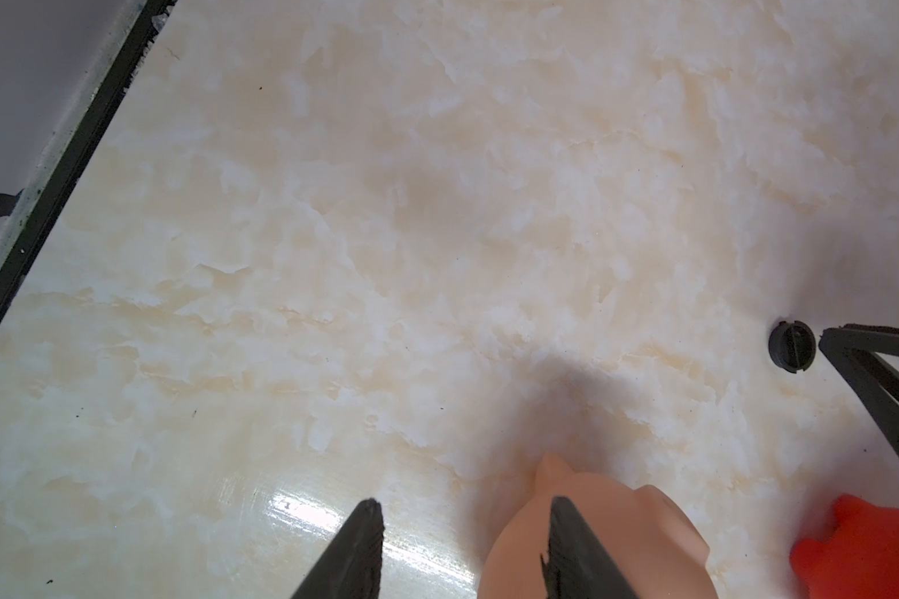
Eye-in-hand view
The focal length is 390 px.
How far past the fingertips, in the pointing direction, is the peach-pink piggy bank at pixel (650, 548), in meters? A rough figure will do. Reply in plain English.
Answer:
The forward distance from the fingertips along the gripper's pointing direction to the peach-pink piggy bank at pixel (650, 548) is 0.04 m.
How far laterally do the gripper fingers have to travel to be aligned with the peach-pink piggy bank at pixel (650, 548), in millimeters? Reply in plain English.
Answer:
The lateral move that lines the hand up with the peach-pink piggy bank at pixel (650, 548) is 82 mm right.
